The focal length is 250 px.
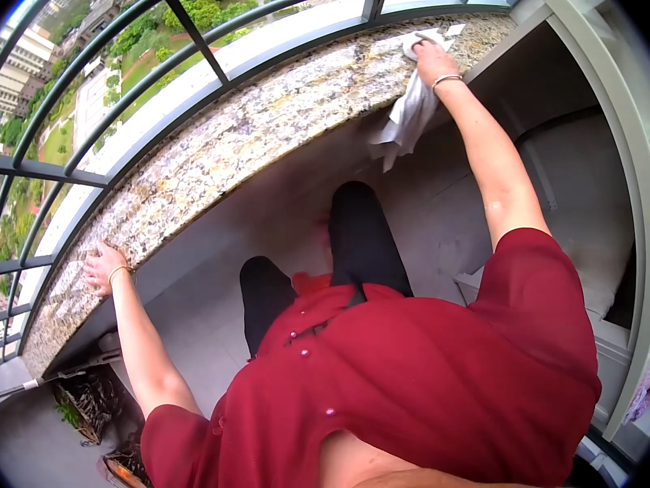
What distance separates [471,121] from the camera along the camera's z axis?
0.285 meters

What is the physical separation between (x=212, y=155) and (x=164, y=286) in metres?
0.886

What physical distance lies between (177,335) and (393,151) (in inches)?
48.36

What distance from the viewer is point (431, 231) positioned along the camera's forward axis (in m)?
1.069

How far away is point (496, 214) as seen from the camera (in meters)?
0.263

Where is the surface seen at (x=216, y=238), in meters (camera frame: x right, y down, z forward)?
(-0.459, -0.027, 0.996)

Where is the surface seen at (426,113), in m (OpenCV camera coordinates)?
(0.200, -0.255, 0.413)

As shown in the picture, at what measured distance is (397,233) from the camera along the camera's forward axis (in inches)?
44.51

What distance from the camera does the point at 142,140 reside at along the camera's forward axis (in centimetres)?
33.3

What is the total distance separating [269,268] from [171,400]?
497 mm

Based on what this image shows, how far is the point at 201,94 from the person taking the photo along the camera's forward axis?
0.333 m

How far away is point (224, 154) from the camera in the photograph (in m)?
0.380

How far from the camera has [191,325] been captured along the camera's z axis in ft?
3.440

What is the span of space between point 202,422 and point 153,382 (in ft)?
0.327

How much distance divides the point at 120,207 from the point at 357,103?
489 millimetres

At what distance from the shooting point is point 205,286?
1.032 m

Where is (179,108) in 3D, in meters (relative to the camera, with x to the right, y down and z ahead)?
(-0.248, -0.237, 0.334)
